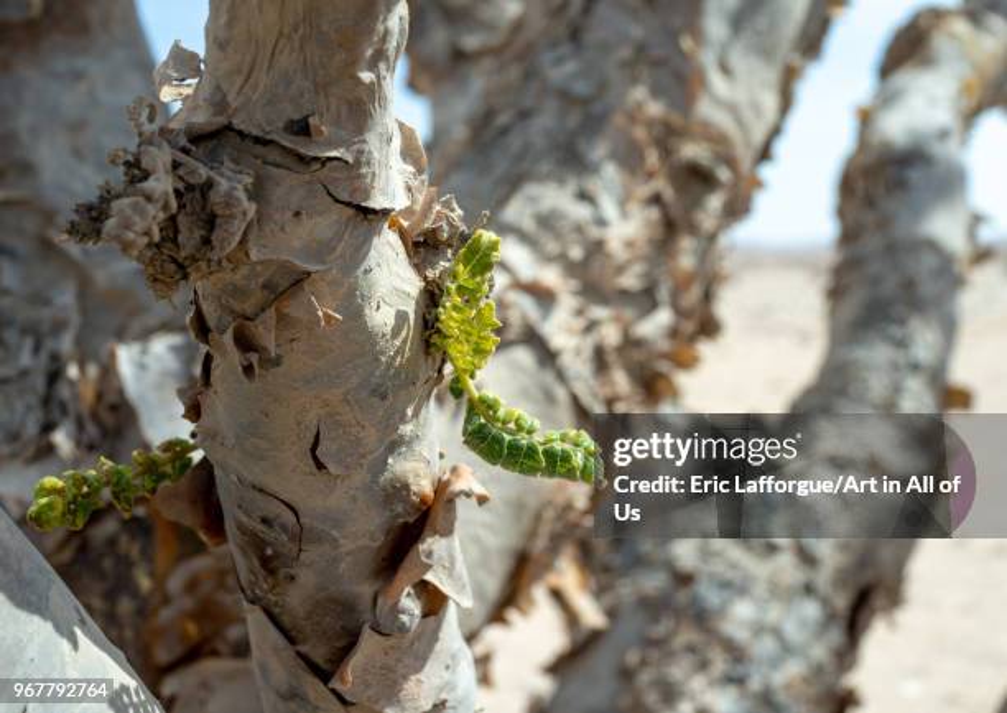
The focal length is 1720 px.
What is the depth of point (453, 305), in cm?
39.8
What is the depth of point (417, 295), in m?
0.398
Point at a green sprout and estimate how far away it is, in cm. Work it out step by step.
Location: (484, 407)
Opposite edges: (451, 265), (547, 476)
Size in the image = sqrt((547 - 451)^2 + (476 - 265)^2) = 232 px
Real size: about 5.5 cm
Depth = focal length * real size / size in the image = 1720 * 5.5 / 232 = 40.8 cm
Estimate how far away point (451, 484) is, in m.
0.424
